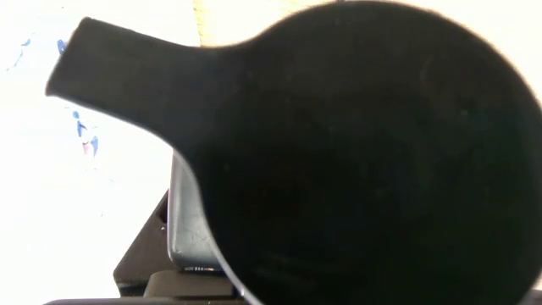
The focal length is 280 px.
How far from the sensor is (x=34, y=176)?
11.48 inches

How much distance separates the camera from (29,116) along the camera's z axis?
27.2 cm

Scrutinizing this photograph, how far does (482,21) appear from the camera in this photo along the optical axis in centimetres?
22.3

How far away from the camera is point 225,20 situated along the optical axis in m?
0.24

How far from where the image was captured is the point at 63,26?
0.25 metres

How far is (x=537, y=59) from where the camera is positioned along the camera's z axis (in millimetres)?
222

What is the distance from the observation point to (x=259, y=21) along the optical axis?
0.23 metres

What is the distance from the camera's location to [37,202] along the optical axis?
305mm

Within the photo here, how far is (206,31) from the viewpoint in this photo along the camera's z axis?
0.24 m
